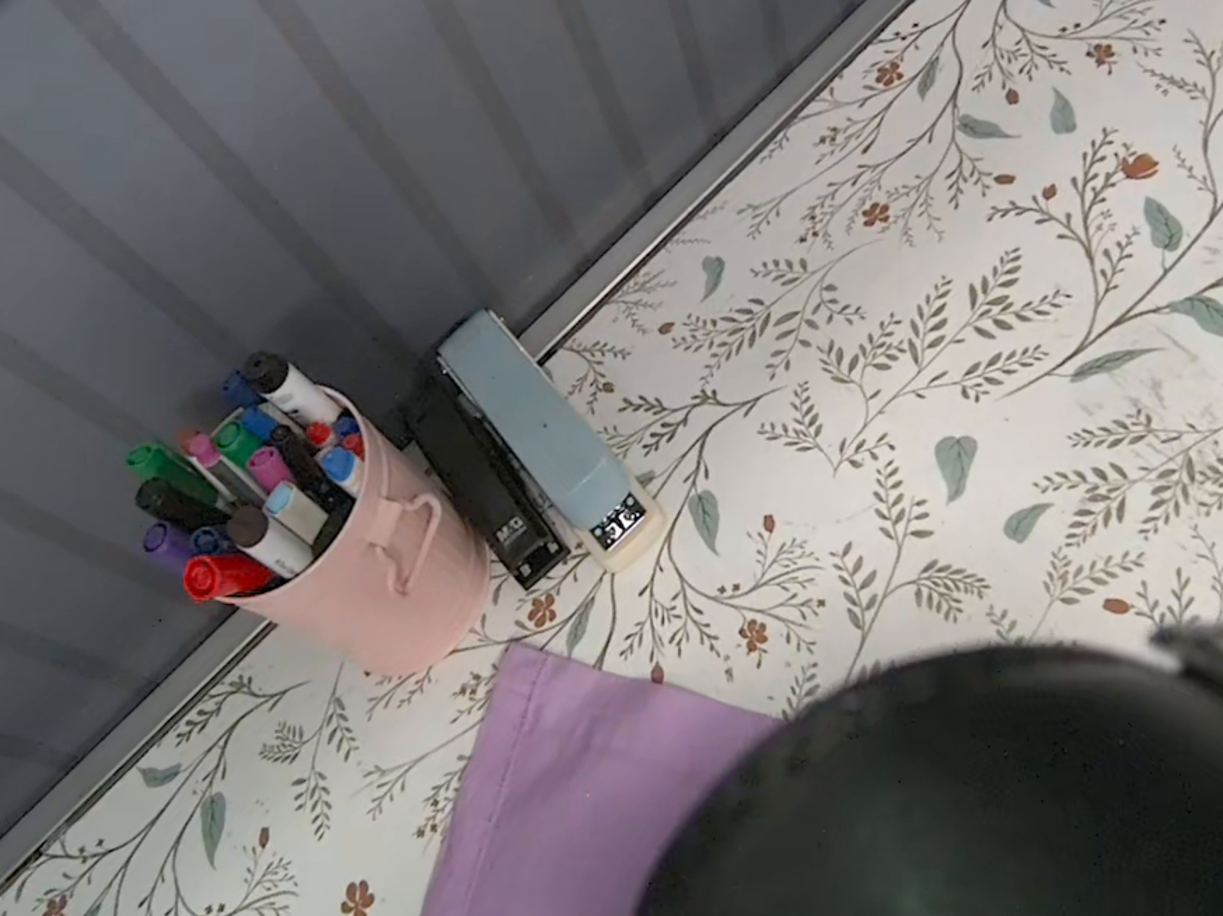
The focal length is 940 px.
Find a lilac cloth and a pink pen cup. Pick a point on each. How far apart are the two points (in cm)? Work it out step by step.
Lilac cloth: pixel (603, 755), depth ≈ 41.6 cm
Pink pen cup: pixel (388, 598), depth ≈ 41.1 cm
Difference across the image ≈ 11.4 cm
Depth difference = 41.6 - 41.1 = 0.5 cm
Straight-line distance = √(difference across the image² + depth difference²) = √(11.4² + 0.5²) = 11.4 cm
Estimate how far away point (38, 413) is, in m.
0.406
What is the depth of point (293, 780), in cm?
46.2
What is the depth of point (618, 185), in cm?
55.0
